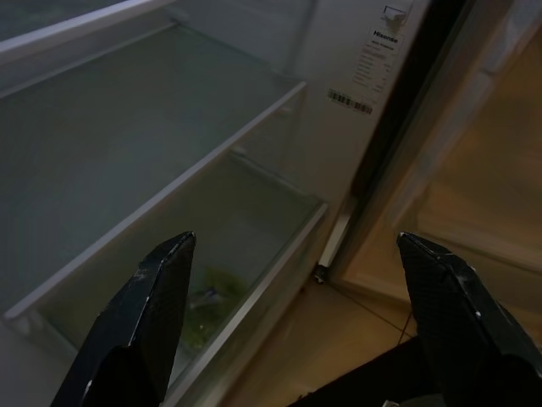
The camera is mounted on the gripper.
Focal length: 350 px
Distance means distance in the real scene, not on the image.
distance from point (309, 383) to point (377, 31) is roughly 721 mm
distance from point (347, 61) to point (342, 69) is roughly 13 mm
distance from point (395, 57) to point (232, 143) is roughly 229 mm
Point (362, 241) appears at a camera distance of 688 mm.
